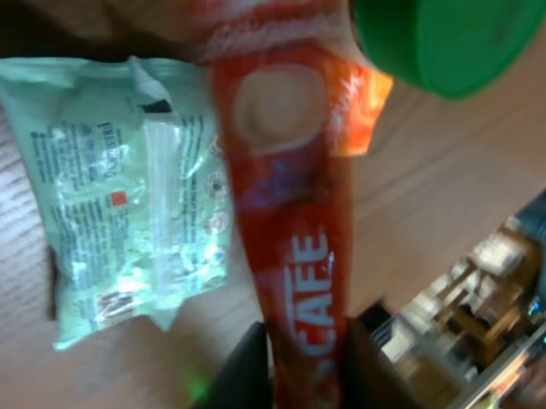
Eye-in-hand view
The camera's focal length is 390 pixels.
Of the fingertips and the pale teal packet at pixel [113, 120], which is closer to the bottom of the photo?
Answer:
The fingertips.
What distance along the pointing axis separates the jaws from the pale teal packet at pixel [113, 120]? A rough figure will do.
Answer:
5 centimetres forward.
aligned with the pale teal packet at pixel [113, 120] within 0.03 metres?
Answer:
No.
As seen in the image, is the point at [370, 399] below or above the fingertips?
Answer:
Below.
